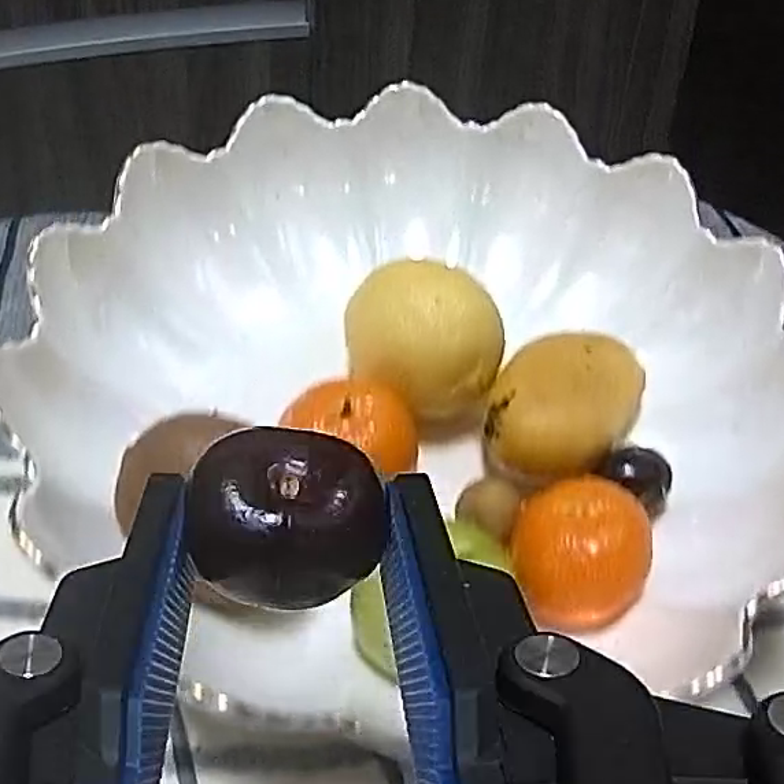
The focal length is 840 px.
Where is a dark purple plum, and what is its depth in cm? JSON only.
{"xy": [287, 520], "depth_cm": 10.7}
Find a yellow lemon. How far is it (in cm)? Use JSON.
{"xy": [424, 341], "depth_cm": 27.9}
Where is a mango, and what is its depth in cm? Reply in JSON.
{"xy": [568, 406], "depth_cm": 26.9}
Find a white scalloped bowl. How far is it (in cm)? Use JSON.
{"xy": [243, 232], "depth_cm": 35.4}
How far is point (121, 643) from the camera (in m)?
0.077
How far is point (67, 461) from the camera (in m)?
0.257
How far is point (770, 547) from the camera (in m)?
0.216
